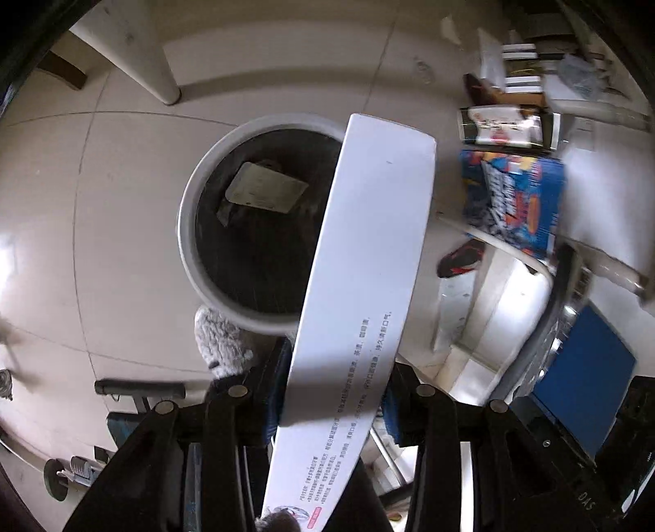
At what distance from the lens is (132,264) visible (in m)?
0.42

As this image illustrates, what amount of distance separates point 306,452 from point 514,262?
3.179 ft

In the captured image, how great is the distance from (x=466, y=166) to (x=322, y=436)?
0.75m

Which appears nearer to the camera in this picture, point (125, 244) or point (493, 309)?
point (125, 244)

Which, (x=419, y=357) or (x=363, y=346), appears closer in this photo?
(x=363, y=346)

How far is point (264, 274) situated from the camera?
1.147ft

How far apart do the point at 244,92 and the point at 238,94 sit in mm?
12

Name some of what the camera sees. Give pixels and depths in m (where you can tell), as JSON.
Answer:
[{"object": "long white printed box", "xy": [369, 246], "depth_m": 0.070}, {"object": "flat pale card", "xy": [266, 188], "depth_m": 0.352}, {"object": "grey fuzzy slipper", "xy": [221, 344], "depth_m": 0.462}, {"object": "white table leg", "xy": [164, 82]}, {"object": "round white trash bin", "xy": [188, 229], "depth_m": 0.215}, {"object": "red-and-black slipper", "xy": [459, 258], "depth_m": 0.715}]

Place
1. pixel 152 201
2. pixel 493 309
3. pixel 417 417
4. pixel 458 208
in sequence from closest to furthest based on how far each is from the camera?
pixel 417 417 < pixel 152 201 < pixel 458 208 < pixel 493 309

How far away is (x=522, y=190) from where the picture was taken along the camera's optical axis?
43.7 centimetres

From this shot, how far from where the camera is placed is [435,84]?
1.537 feet

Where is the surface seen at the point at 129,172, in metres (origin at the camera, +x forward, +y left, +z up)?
(0.346, 0.397, 0.217)

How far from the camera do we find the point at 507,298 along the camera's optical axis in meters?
0.75

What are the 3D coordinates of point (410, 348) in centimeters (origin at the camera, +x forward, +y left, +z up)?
(82.1, -29.5, -24.1)

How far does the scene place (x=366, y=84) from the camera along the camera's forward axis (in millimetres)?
430

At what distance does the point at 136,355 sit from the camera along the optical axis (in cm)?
48.1

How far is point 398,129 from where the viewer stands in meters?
0.07

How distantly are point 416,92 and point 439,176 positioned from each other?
0.792ft
